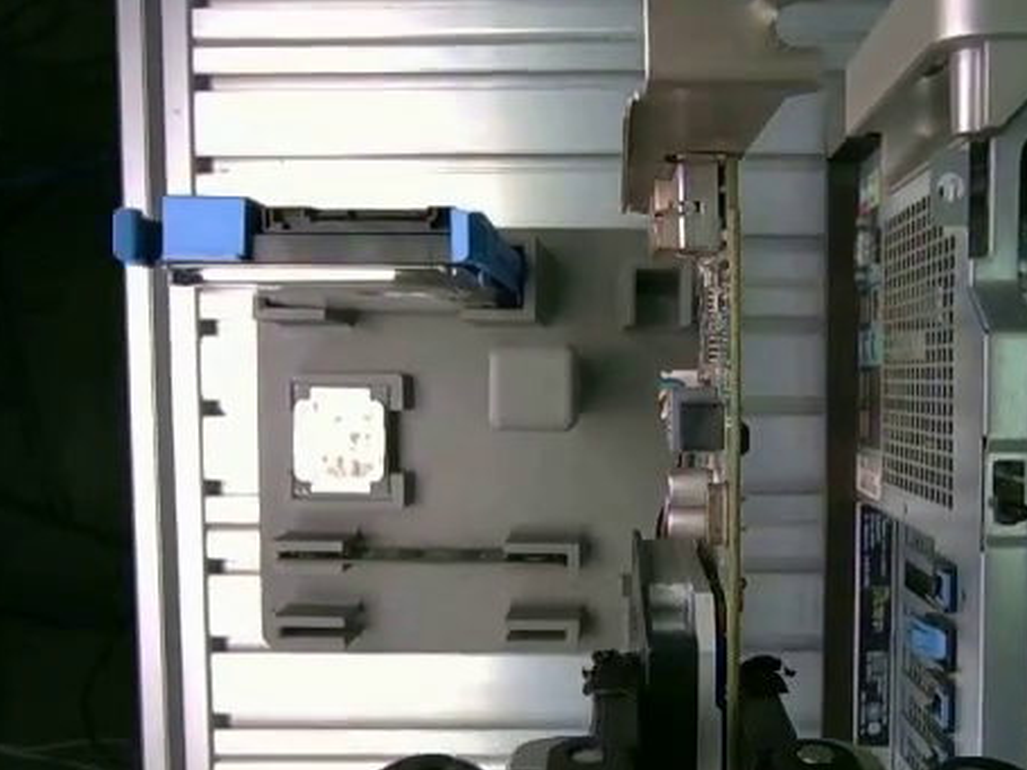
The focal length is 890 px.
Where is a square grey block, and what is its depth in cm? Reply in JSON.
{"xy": [533, 378], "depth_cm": 29.5}
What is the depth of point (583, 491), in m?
0.440
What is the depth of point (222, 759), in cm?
45.7
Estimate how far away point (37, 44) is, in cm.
125.2
